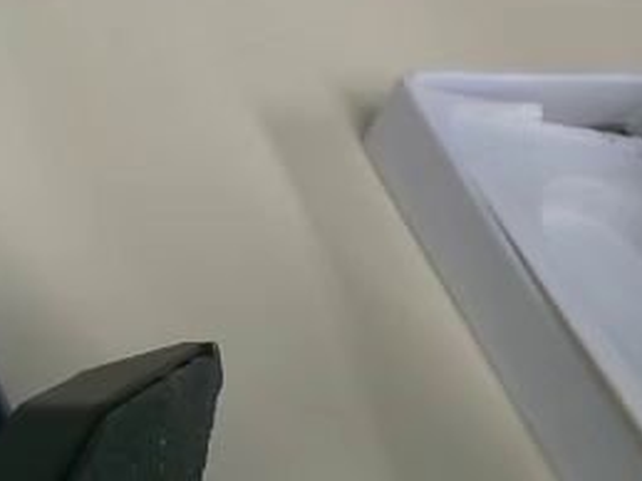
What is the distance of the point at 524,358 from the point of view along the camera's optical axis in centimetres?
18.4

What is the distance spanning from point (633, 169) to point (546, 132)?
28 millimetres

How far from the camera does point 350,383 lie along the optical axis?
174mm

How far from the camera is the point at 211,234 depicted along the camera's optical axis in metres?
0.18

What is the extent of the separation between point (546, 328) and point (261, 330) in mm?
53

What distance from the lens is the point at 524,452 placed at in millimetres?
178

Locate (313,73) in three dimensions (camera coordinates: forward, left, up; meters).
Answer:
(0.228, 0.001, 0.038)

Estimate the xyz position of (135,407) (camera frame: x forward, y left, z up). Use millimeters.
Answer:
(83, 15, -14)

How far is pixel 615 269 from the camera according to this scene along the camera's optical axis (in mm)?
224

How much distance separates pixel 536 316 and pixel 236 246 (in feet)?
0.19

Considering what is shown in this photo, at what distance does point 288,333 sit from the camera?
17.6 centimetres

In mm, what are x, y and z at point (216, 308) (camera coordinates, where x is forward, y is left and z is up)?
(173, 18, -12)

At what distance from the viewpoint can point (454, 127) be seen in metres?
0.23

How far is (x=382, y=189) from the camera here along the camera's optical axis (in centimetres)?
21.2

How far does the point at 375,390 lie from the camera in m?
0.17
